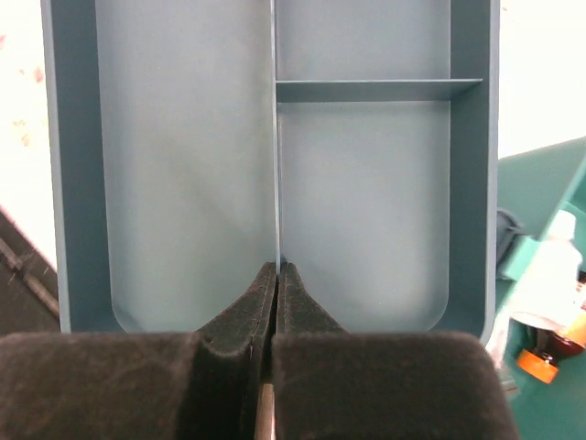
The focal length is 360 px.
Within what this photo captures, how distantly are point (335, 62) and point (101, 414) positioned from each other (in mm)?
146

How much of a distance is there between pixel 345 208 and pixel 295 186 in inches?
0.91

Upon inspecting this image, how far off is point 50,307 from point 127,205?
24.3 centimetres

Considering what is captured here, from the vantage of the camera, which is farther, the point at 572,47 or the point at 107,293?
the point at 572,47

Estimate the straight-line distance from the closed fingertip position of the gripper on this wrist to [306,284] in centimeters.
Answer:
1.4

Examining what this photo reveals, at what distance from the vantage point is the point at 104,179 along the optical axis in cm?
14.8

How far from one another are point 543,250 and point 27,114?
46.0 cm

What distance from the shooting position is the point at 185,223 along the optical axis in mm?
150

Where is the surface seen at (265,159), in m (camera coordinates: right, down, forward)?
(-0.013, -0.026, 0.149)

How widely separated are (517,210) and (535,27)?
0.21 metres

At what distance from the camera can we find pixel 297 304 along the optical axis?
0.10 m

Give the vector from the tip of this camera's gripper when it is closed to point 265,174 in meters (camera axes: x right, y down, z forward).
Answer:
(-0.006, -0.039, 0.001)

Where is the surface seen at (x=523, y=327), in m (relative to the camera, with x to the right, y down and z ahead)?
(0.210, 0.097, 0.328)

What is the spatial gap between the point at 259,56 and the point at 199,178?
0.06 meters

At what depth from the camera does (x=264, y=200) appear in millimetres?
150

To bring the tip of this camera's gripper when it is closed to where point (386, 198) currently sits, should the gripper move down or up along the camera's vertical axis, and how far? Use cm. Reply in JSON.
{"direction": "up", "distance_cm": 3.0}

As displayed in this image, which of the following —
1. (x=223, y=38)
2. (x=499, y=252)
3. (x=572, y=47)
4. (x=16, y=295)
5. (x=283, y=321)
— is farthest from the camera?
(x=572, y=47)

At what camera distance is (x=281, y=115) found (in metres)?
0.15

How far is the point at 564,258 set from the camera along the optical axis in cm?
29.3

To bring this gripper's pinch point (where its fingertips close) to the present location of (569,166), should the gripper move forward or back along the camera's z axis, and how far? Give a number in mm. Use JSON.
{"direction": "forward", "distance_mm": 73}

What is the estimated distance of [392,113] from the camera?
0.488 ft

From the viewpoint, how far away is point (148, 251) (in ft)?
0.49

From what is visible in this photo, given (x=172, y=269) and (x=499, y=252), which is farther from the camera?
(x=499, y=252)

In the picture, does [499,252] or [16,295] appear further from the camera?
[16,295]

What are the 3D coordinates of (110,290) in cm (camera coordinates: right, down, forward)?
(-7.8, 2.9, 15.1)

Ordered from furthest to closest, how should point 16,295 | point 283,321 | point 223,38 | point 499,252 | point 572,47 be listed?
1. point 572,47
2. point 16,295
3. point 499,252
4. point 223,38
5. point 283,321

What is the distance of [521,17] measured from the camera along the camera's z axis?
334 mm
